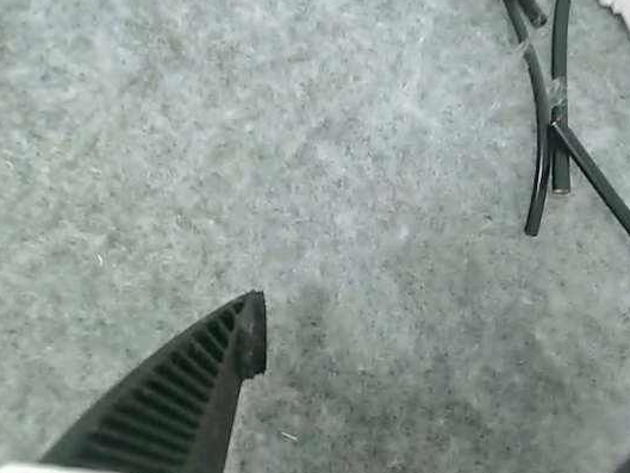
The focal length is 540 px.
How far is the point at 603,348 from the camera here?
0.560 ft

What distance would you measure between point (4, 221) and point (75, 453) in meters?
0.088

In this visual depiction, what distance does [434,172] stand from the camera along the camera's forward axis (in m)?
0.173

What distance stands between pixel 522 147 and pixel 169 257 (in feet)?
0.396

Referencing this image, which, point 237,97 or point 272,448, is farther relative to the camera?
point 237,97

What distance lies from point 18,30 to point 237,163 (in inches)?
2.95

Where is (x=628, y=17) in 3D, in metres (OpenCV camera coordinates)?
(0.117, -0.082, 0.200)

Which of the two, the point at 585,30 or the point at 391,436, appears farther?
the point at 585,30

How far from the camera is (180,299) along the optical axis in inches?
5.87

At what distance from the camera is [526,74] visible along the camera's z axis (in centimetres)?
18.9

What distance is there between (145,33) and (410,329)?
12.0 centimetres

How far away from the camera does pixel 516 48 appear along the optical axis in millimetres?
191

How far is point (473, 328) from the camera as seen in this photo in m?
0.164

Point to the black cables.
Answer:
[550,118]

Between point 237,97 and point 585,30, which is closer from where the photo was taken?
point 237,97

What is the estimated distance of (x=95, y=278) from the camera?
0.146 m

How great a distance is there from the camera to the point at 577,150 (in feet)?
0.580

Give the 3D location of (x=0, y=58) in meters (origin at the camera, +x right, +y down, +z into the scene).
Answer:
(-0.091, -0.051, 0.154)
